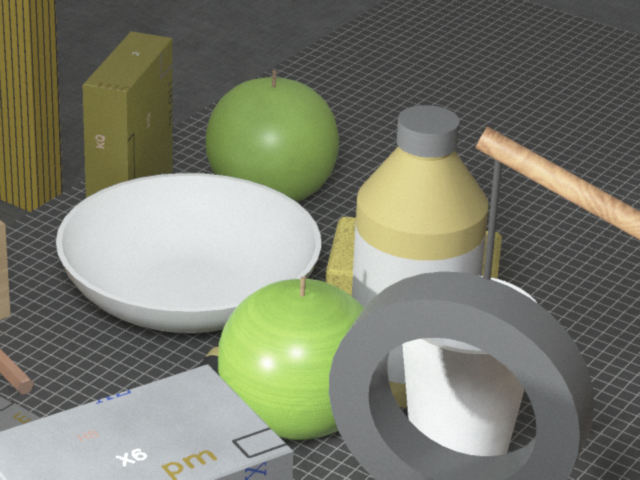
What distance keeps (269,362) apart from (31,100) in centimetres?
139.5

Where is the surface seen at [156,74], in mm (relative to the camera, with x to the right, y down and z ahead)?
(-96, -97, 1137)

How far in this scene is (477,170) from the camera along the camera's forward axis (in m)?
1.216

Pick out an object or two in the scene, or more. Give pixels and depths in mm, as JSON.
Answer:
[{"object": "box", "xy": [129, 113], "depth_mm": 1103}, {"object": "bowl", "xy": [184, 248], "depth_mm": 1115}]

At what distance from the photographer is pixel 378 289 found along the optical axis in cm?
97.0

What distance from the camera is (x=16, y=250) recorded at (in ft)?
3.660

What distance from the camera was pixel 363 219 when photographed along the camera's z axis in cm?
96.3

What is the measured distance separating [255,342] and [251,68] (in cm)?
181.0

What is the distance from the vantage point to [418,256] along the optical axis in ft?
3.122

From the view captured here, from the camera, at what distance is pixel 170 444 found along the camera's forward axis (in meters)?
0.709

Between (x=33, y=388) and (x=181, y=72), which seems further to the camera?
(x=181, y=72)

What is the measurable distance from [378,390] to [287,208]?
26.3cm

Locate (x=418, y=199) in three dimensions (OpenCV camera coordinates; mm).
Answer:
(48, -20, 946)

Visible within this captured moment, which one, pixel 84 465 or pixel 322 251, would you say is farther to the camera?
pixel 322 251

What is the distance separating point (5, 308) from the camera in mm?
1054

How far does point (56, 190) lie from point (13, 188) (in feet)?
0.170

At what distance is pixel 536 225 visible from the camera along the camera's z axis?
1161 millimetres

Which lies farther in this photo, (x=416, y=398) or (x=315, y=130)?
(x=315, y=130)
